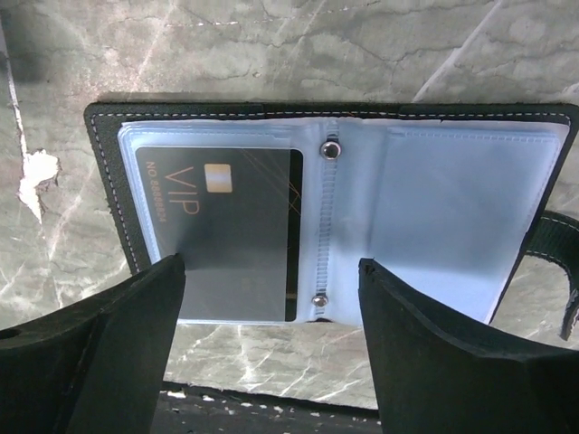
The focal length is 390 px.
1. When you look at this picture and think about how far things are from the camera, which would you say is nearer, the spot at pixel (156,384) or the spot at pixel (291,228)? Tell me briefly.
The spot at pixel (156,384) sits closer.
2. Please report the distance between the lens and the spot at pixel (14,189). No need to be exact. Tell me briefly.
Around 15 cm.
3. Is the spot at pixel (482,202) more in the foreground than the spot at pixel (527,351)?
No.
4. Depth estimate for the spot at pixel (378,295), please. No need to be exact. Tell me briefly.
About 11 cm from the camera.
